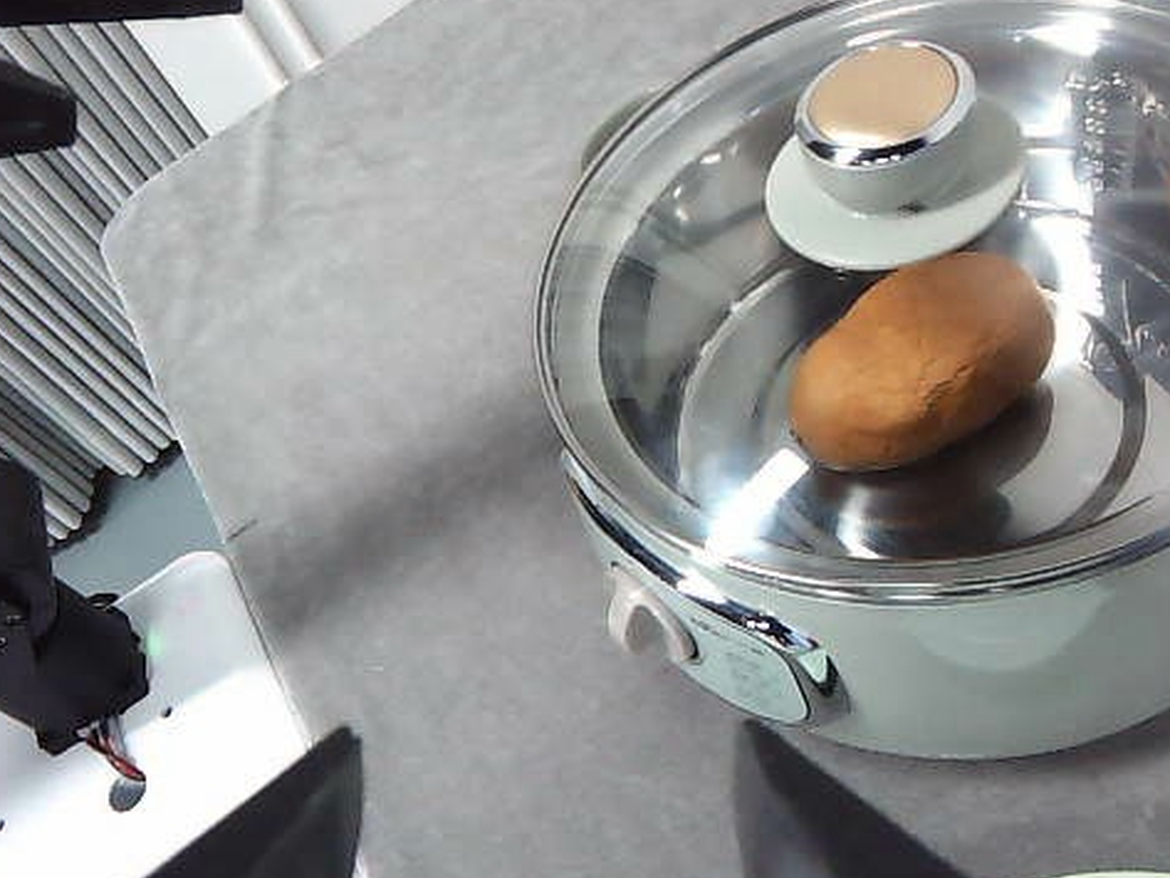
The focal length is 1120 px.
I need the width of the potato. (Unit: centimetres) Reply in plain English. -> The potato is roughly 5.7 cm across.
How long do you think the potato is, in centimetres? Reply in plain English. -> Along its longest axis, the potato measures 9.0 cm.
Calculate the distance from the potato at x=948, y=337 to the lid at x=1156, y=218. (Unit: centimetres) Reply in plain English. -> The real-world distance between the potato at x=948, y=337 and the lid at x=1156, y=218 is approximately 8.4 cm.
